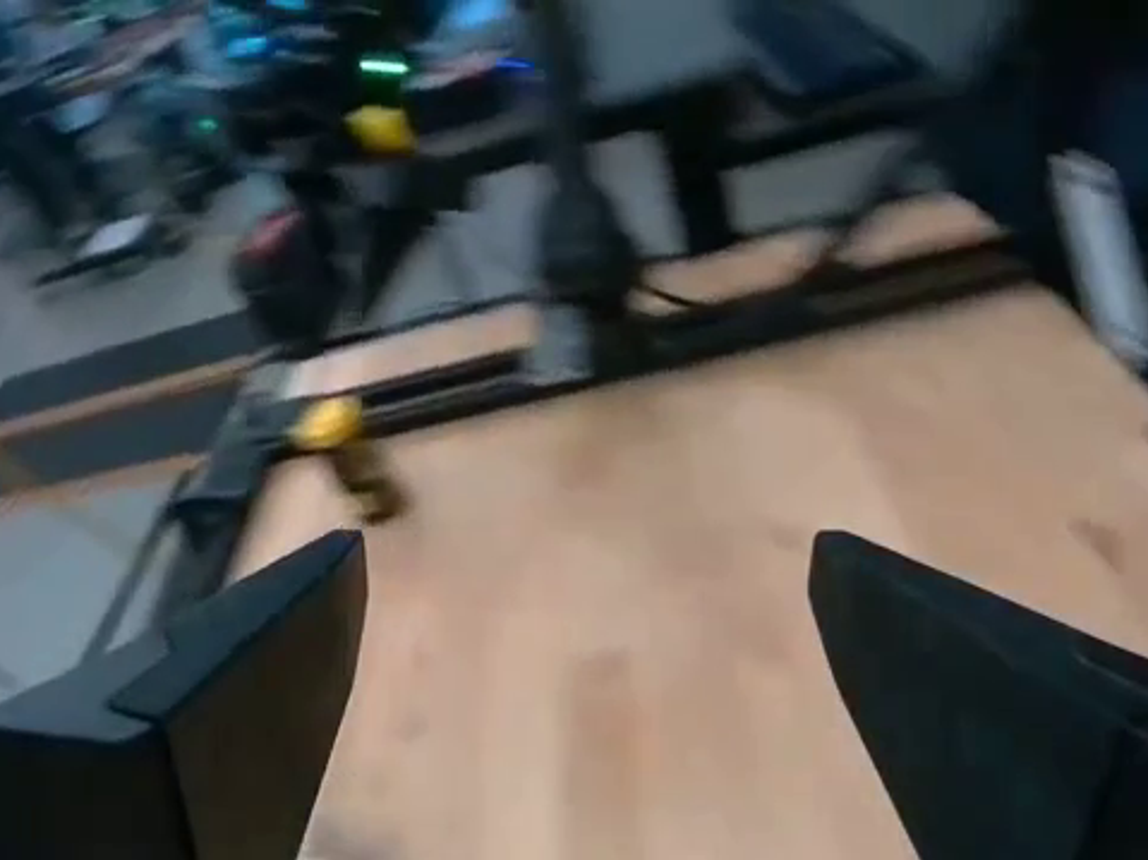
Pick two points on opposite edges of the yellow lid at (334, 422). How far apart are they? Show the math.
Real size ~ 6.0 cm
Edge pixels: (292, 431), (362, 417)
Size in the image = sqrt((362 - 292)**2 + (431 - 417)**2) = 71 px
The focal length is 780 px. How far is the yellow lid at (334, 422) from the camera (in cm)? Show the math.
Distance = focal length * real size / size in the image = 780 * 6.0 / 71 = 65.9 cm
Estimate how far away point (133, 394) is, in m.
3.164
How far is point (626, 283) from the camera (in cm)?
67.1
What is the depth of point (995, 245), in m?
0.669
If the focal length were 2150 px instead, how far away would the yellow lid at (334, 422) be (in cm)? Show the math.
Distance = focal length * real size / size in the image = 2150 * 6.0 / 71 = 181.7 cm
